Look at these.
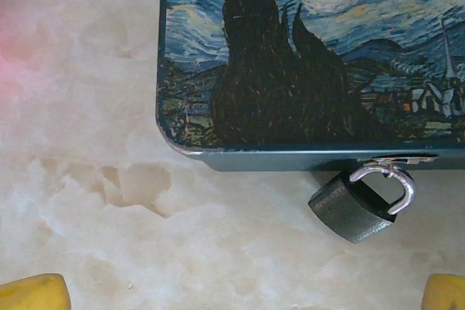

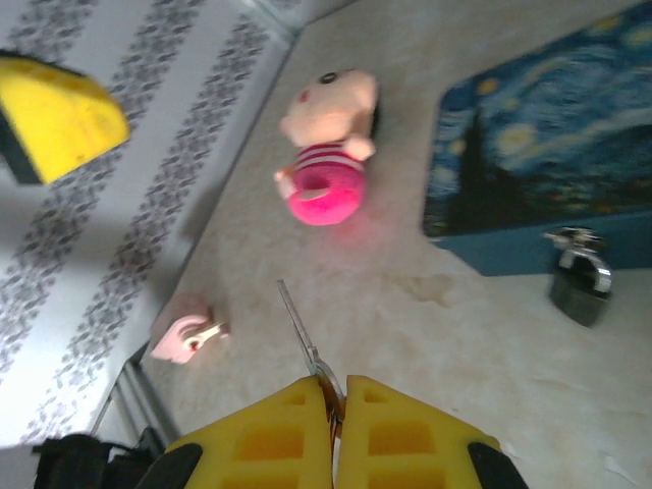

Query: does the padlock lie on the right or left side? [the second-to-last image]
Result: right
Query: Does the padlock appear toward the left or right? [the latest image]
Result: right
